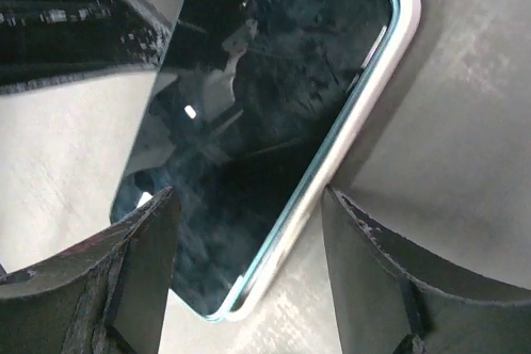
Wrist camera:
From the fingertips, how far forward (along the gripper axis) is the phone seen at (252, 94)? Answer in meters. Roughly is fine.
The phone seen at (252, 94): 0.02 meters.
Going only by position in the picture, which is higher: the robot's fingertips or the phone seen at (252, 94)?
In the picture, the phone seen at (252, 94) appears higher than the robot's fingertips.
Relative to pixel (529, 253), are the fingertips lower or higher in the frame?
The fingertips are higher in the frame.
